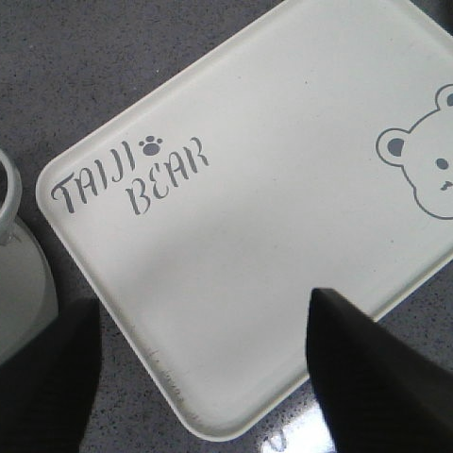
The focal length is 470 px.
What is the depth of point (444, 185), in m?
0.382
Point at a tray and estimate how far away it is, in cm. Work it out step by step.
Location: (330, 150)
Edges: (209, 54), (385, 313)
Span in pixels = √((385 - 209)² + (313 - 54)²) = 313 px
Actual span ≈ 26.9 cm
Distance = focal length × actual span / span in pixels = 470 × 26.9 / 313 = 40.4 cm
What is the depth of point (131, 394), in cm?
35.4
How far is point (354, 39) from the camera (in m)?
0.432
